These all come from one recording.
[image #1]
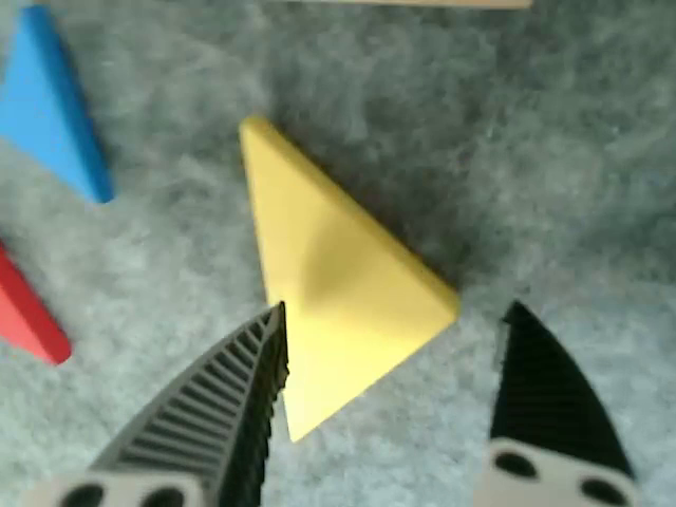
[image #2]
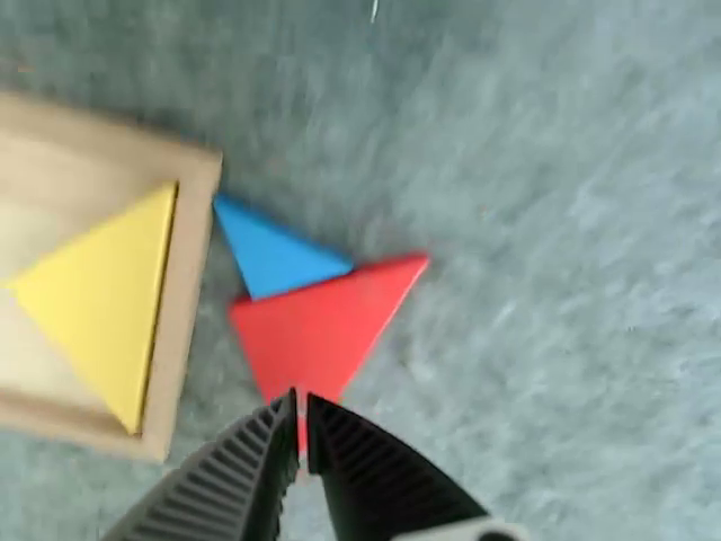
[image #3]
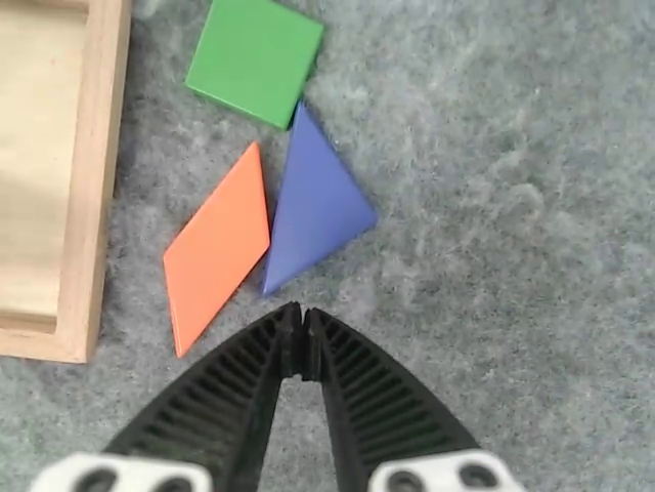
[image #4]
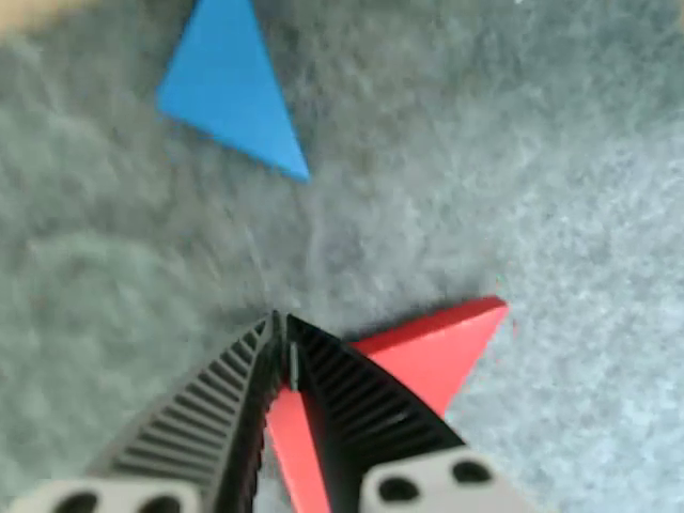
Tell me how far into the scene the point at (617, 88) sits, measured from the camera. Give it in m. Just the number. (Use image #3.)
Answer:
0.171
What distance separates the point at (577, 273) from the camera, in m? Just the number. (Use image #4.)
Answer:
0.140
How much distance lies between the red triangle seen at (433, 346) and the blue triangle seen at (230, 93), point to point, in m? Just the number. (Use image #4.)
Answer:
0.077
